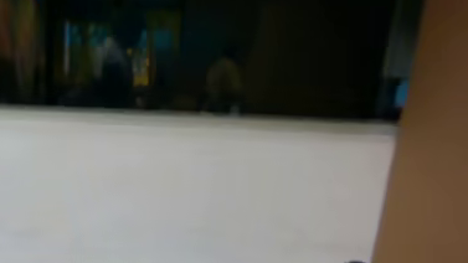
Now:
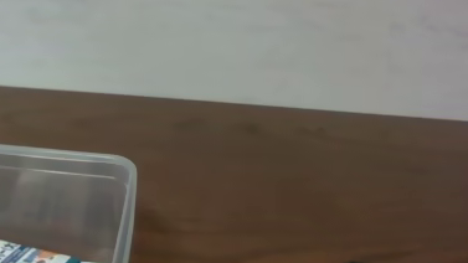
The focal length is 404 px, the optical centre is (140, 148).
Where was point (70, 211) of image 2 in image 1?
out of view
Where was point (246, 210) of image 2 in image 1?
out of view
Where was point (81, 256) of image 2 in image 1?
out of view
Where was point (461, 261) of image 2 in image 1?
out of view
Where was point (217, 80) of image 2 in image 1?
out of view
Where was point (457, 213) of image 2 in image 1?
out of view
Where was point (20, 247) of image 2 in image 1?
out of view
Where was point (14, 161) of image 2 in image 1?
out of view
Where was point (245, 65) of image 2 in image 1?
out of view
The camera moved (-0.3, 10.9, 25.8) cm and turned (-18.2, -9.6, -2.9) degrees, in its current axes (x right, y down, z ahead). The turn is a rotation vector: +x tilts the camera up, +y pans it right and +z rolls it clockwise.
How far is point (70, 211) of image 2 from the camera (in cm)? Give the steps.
Match in image 1: out of view, so can't triangulate
Estimated depth ≈ 30.4 cm
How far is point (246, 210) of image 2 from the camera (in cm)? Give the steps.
Match in image 1: out of view, so can't triangulate
Estimated depth ≈ 39.2 cm
